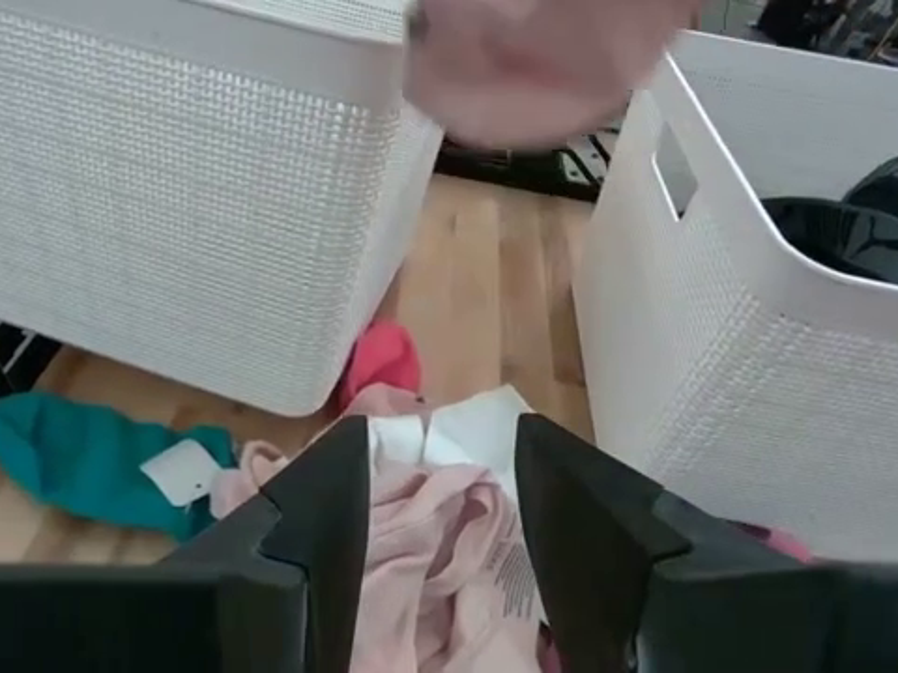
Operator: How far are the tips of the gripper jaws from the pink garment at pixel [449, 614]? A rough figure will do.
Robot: ~0.22 m
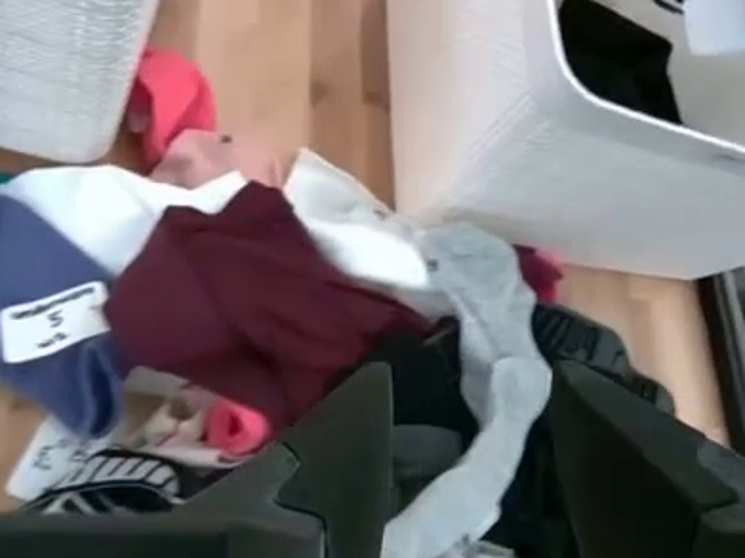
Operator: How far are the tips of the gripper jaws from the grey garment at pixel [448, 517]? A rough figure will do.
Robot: ~0.19 m
